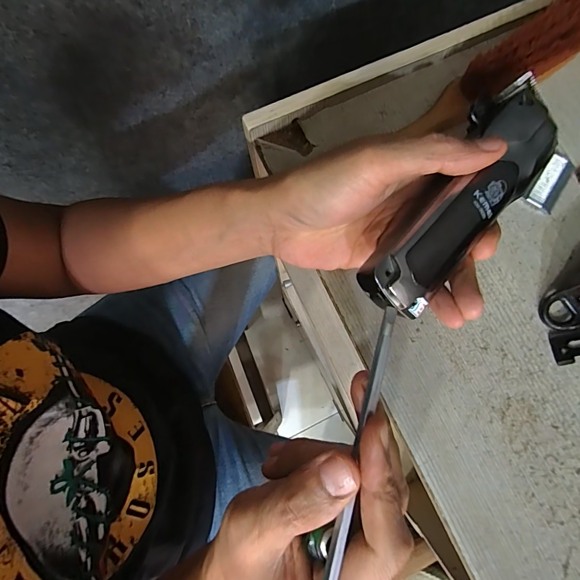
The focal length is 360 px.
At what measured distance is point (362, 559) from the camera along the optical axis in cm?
14.8

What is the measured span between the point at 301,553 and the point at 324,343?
0.343 m

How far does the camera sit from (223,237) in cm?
24.3

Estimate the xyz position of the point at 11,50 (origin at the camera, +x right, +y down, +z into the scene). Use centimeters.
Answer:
(-28.0, -24.1, 36.0)

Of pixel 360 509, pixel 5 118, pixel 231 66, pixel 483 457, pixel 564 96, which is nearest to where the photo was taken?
pixel 360 509

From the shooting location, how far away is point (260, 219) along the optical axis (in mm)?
215

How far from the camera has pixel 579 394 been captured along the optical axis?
0.228 meters

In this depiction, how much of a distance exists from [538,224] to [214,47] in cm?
43.6

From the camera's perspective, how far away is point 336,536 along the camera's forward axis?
156 mm

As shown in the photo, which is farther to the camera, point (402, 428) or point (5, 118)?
point (5, 118)

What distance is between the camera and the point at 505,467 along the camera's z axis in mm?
222

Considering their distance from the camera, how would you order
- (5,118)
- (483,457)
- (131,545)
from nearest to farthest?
(483,457) < (131,545) < (5,118)

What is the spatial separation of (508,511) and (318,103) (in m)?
0.301

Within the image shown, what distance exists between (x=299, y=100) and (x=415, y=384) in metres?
0.216

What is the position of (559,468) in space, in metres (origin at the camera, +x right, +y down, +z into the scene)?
(0.169, 0.112, 0.221)

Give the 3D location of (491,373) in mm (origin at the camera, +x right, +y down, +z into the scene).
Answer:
(133, 55, 232)

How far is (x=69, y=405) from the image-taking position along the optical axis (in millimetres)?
290

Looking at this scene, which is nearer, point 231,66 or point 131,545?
point 131,545

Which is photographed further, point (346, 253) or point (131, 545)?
point (131, 545)

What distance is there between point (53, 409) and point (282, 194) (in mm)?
239

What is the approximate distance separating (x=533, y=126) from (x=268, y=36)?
1.388 ft

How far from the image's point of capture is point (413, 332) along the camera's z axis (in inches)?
9.36

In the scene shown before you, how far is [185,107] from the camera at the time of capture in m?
0.531
